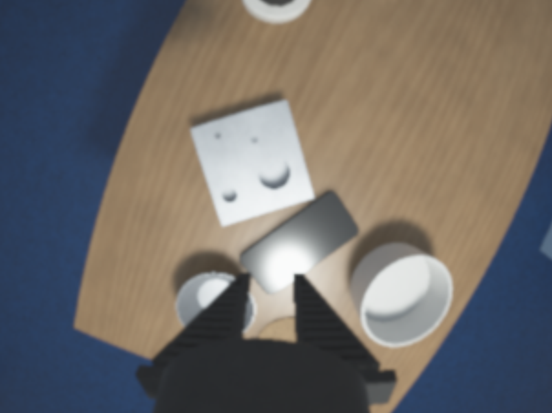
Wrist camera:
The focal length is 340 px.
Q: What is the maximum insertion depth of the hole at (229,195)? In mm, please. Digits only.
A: 16
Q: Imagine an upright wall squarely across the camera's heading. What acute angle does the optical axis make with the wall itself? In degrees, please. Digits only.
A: 14
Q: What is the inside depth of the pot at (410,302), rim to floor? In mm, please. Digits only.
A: 59
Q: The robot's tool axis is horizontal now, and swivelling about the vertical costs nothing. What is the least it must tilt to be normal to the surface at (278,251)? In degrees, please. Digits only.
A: 90
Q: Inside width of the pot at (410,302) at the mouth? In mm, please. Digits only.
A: 136
